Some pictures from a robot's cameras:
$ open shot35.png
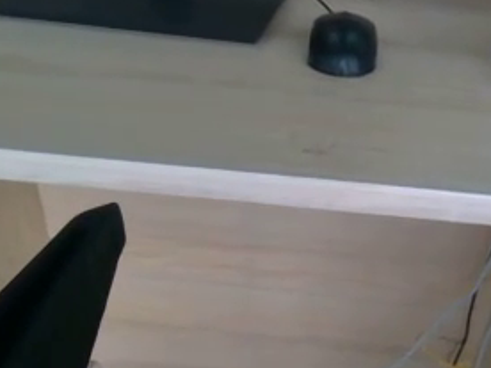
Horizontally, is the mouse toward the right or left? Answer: right
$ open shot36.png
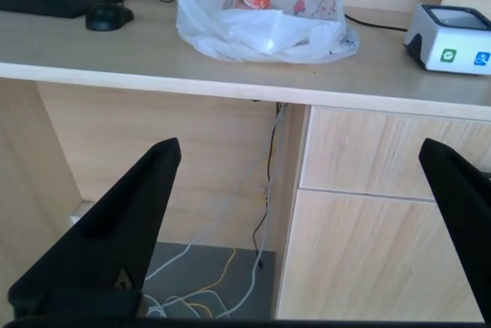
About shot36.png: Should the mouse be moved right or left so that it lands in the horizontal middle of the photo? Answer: right
